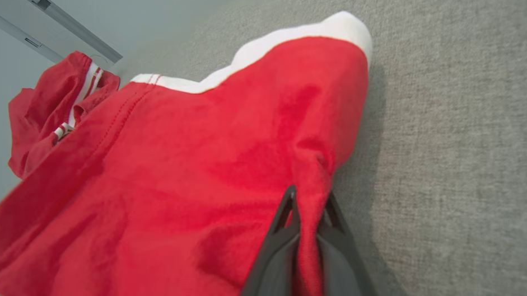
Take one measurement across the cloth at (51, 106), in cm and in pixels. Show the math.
Real size ≈ 13.5 cm
Edges: (12, 144), (96, 64)
Apparent size = √((96 − 12)² + (144 − 64)²) = 116 px
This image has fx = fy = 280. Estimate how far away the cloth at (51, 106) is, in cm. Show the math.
Depth = focal length × real size / apparent size = 280 × 13.5 / 116 = 32.6 cm
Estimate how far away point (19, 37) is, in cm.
61.1
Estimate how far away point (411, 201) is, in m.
0.102
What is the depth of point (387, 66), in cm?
13.3
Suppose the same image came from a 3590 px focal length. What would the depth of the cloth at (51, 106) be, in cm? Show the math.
Depth = focal length × real size / apparent size = 3590 × 13.5 / 116 = 417.8 cm
